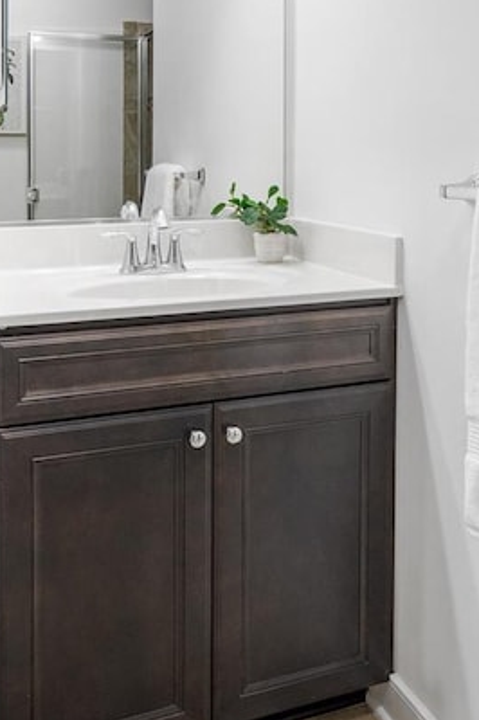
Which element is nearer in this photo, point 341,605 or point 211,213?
point 341,605

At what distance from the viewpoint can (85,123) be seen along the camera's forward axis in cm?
213

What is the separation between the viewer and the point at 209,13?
7.08ft

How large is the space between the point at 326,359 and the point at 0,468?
65 cm

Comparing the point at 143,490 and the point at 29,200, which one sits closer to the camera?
the point at 143,490

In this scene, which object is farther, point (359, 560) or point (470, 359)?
point (359, 560)

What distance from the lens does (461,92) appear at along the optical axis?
60.0 inches

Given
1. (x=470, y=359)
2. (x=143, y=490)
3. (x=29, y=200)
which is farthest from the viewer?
(x=29, y=200)

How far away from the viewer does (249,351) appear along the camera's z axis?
5.66 feet

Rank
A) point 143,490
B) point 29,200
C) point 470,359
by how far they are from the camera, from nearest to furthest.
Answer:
point 470,359 → point 143,490 → point 29,200

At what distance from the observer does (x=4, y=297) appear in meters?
1.73

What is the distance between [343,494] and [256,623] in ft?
0.97

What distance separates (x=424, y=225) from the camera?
1.71 m

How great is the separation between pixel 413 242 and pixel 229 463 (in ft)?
1.87

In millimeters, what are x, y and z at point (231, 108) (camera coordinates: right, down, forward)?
(-23, -654, 2208)

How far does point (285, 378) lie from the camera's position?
177 cm

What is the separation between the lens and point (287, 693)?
6.23 feet

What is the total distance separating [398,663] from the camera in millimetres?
1976

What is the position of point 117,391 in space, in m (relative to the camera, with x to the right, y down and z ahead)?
(-0.22, 0.05, 1.64)

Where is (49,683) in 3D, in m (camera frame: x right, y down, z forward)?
(-0.33, 0.55, 1.70)

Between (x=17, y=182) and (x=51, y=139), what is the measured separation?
13 cm

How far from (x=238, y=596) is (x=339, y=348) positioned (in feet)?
1.68

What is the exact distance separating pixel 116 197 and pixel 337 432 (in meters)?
0.83
